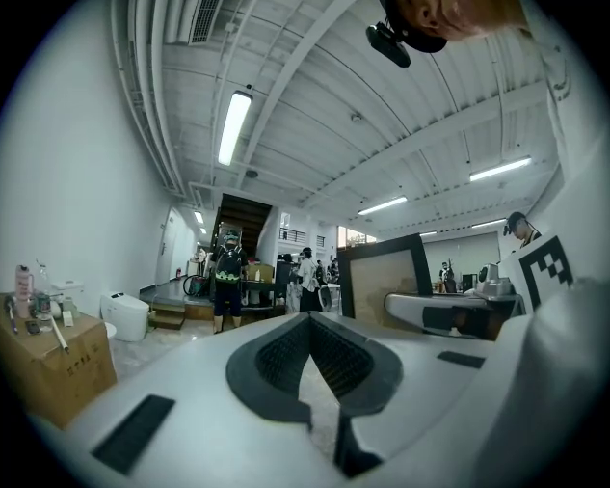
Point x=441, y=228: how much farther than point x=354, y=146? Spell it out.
One hundred seventy-five centimetres
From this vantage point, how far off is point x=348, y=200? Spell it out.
Three hundred thirty centimetres
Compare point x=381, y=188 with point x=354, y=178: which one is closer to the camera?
Point x=354, y=178
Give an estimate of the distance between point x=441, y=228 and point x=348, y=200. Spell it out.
Three hundred thirty-two centimetres
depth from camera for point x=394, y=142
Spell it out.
One hundred fifty-five centimetres
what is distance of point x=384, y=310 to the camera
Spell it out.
Fifteen centimetres
